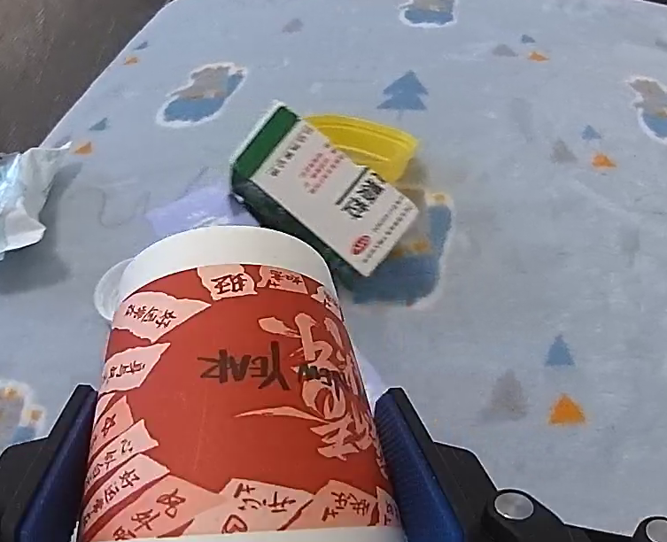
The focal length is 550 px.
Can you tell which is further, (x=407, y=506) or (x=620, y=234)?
(x=620, y=234)

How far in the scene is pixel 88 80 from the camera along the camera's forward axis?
947mm

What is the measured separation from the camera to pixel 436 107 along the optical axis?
348mm

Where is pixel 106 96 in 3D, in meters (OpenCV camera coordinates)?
(-0.179, -0.141, 0.394)

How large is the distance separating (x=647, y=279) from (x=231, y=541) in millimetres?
252

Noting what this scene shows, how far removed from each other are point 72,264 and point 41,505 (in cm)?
23.5

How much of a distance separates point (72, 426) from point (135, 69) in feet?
1.327

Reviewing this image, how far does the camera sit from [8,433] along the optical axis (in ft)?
0.696

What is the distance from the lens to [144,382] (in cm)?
8.9

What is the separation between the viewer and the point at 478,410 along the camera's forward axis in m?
0.213

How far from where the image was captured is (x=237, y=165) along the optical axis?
23.3 cm

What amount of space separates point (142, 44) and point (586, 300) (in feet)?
1.410

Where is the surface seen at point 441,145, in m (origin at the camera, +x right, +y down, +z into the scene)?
(0.067, -0.075, 0.322)

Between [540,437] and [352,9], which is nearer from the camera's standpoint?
[540,437]

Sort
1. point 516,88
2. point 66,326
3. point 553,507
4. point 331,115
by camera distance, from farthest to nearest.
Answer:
1. point 516,88
2. point 331,115
3. point 66,326
4. point 553,507

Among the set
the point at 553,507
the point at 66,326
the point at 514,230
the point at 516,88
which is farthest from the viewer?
the point at 516,88

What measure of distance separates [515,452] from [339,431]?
0.138 metres

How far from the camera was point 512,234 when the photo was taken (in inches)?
10.71

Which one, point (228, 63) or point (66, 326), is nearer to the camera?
point (66, 326)

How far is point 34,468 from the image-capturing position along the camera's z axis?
0.077 metres

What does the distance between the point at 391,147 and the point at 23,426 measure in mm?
246

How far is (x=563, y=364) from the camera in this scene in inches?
8.77

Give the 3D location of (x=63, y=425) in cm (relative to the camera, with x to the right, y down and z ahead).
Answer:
(-5.0, 3.0, 9.1)
